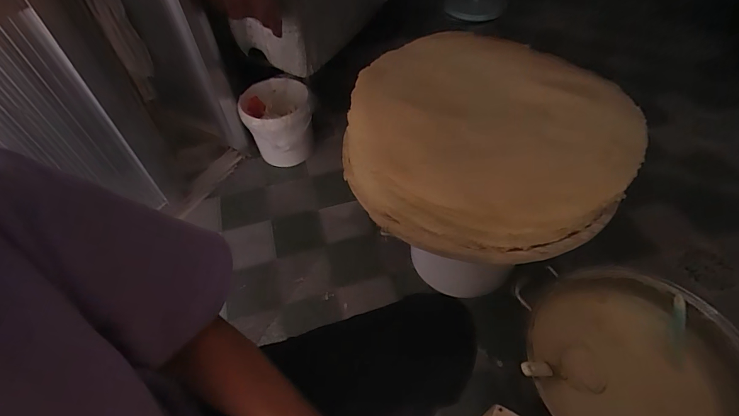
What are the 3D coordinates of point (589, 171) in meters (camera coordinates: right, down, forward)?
(0.338, -0.056, 0.598)

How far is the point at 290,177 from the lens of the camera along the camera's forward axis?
1253 millimetres

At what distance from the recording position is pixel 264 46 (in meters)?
1.175

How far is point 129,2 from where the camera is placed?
1.033 m

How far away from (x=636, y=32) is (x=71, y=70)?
1.744 m

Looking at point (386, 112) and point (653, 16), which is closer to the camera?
point (386, 112)

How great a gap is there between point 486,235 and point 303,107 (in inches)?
31.26

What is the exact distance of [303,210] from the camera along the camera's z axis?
1.190 meters

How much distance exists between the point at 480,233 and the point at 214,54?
0.911 metres

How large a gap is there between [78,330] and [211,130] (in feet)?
3.938

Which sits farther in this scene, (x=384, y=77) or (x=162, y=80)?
(x=162, y=80)

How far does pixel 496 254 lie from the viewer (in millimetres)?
606

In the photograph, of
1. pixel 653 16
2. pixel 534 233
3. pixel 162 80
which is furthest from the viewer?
pixel 653 16

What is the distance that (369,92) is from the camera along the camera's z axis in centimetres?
70.0

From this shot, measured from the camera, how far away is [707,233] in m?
0.989

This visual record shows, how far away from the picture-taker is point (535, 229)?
1.772ft

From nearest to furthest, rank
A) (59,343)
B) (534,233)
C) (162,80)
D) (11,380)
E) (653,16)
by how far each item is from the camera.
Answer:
(11,380) → (59,343) → (534,233) → (162,80) → (653,16)

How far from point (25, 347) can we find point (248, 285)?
85.5cm

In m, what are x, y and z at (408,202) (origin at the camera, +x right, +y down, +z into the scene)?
(0.059, -0.009, 0.590)

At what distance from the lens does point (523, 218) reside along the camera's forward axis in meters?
0.539

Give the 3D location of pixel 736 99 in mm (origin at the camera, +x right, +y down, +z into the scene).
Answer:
(1333, -396, 1422)

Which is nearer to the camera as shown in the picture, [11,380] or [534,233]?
[11,380]

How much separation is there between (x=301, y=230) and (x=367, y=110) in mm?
548
